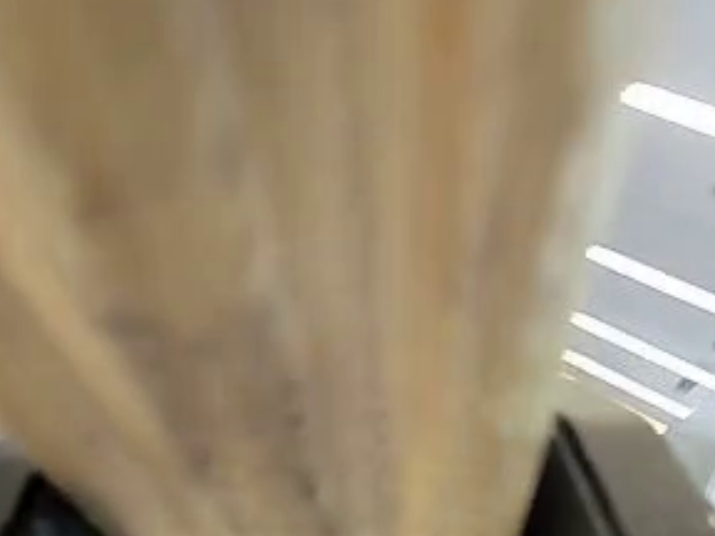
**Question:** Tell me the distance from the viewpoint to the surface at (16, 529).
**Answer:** 2.3in

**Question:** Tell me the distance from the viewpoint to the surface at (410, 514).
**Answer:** 2.5in

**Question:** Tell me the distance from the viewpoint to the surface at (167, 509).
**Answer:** 2.5in

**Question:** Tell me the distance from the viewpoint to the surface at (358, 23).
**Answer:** 1.7in

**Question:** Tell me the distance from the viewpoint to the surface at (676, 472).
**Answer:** 2.6in

